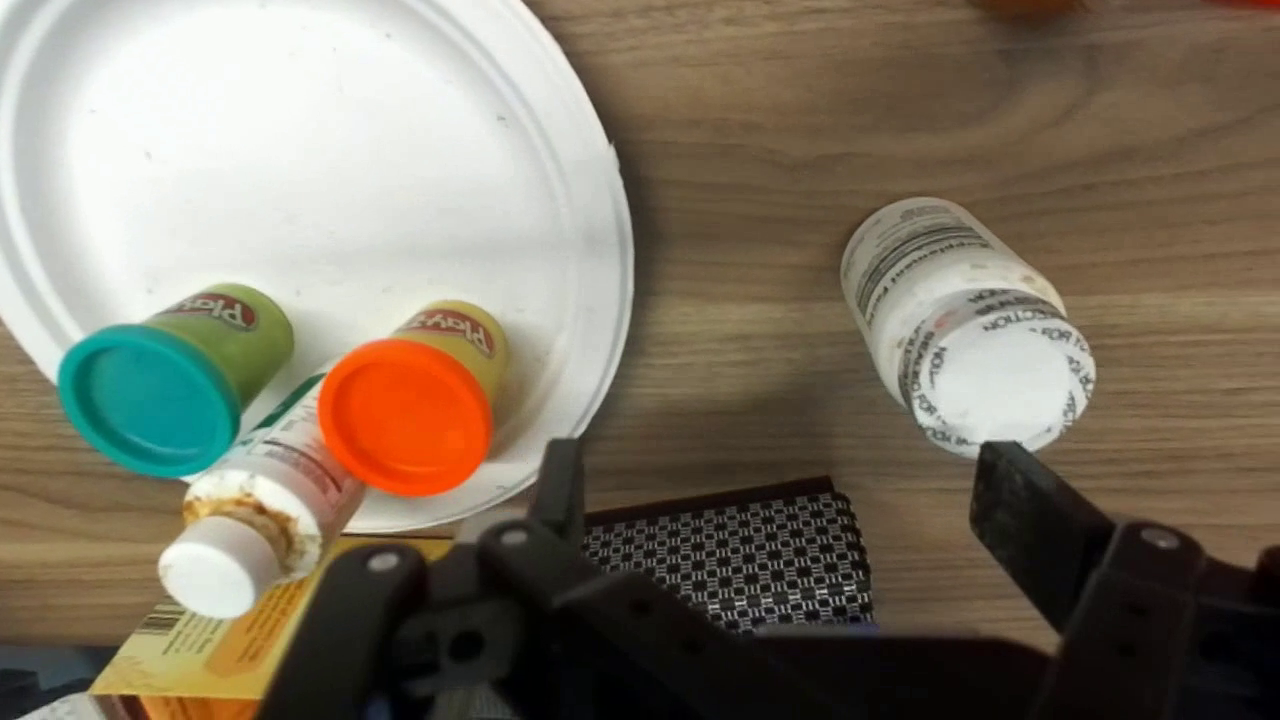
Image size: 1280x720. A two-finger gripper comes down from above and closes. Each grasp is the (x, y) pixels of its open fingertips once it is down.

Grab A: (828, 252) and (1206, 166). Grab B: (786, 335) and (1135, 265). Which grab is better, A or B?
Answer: B

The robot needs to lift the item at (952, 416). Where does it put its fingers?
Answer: [[842, 389], [1078, 245]]

